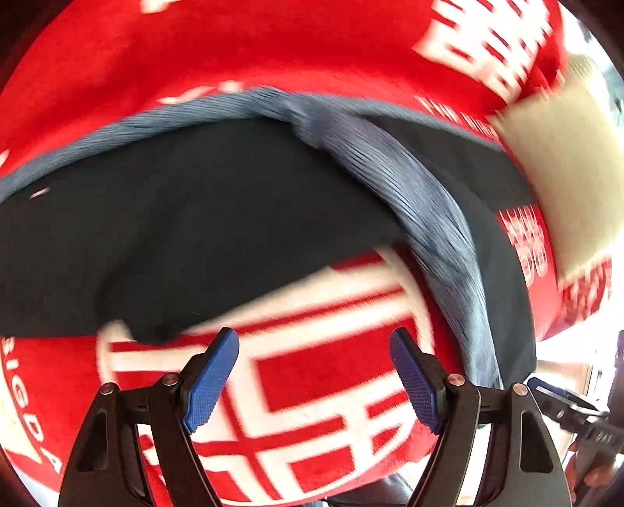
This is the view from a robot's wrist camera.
Depth estimate for the spot at (134,350), please.
(A) 0.138 metres
(B) 0.198 metres
Answer: (A) 0.138 metres
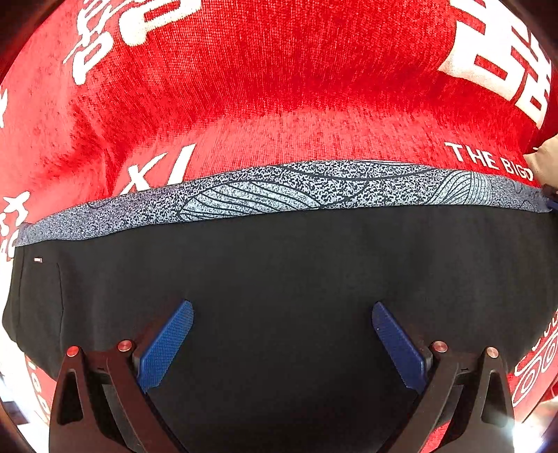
Depth estimate for the spot at (240,374), please.
(A) 0.174 metres
(B) 0.097 metres
(C) 0.054 metres
Answer: (B) 0.097 metres
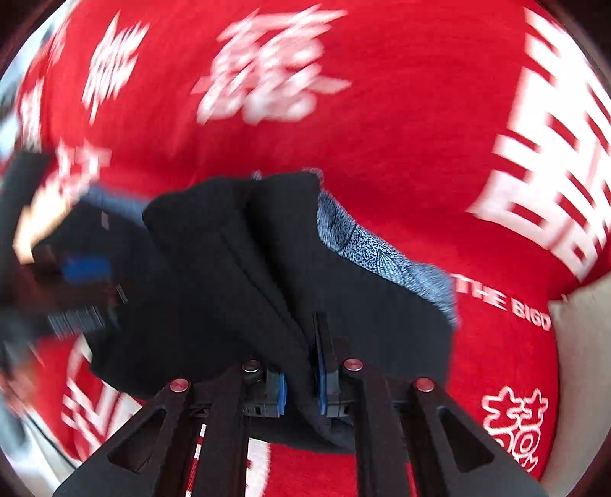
Depth estimate for the spot at (467,134), please.
(A) 0.341 metres
(B) 0.157 metres
Answer: (B) 0.157 metres
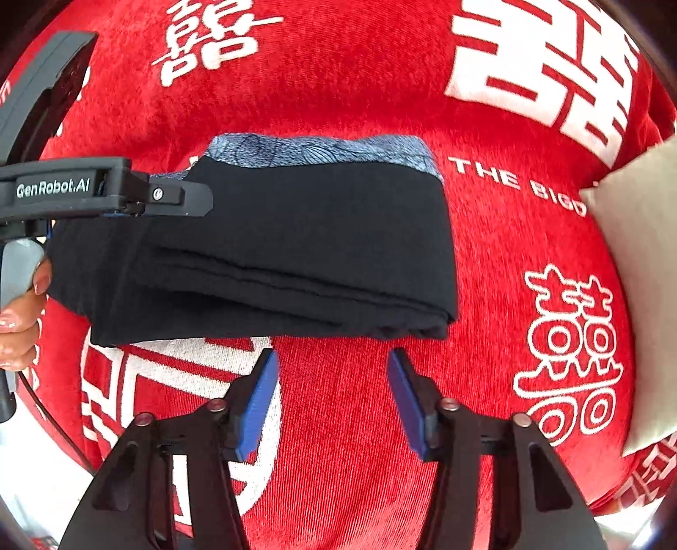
Depth estimate for the spot at (412,468), please.
(A) 0.075 metres
(B) 0.138 metres
Answer: (B) 0.138 metres
